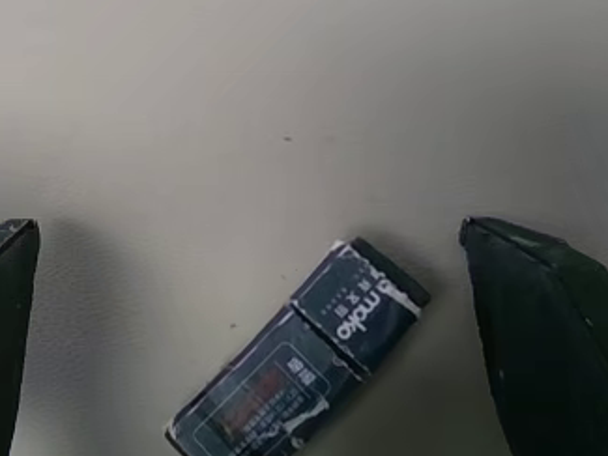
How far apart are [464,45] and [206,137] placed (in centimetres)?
4.7

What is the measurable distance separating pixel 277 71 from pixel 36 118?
44 millimetres

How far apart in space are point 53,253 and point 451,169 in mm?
69

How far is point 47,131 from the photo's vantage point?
127mm

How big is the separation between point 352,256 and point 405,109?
0.029 m

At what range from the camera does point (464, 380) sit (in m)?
0.123

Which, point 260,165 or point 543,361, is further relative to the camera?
point 260,165

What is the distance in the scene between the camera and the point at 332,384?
11.5cm

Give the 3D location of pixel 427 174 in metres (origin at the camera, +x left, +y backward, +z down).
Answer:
(-0.020, -0.127, -0.009)

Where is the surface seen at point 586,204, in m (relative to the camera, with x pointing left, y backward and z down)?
(-0.045, -0.127, -0.004)

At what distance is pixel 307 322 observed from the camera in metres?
0.116

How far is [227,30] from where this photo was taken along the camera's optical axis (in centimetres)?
13.0

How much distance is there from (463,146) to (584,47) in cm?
2.7

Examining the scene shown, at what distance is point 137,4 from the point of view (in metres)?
0.131

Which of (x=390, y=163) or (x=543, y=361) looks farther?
(x=390, y=163)

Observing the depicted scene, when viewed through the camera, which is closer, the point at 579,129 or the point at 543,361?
the point at 543,361

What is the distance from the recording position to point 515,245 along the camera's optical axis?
10.8 cm

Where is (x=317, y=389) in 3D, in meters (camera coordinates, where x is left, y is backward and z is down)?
(-0.002, -0.115, 0.025)

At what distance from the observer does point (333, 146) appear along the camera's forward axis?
0.127 m

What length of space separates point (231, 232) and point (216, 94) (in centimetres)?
2.5

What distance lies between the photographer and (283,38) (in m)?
0.130
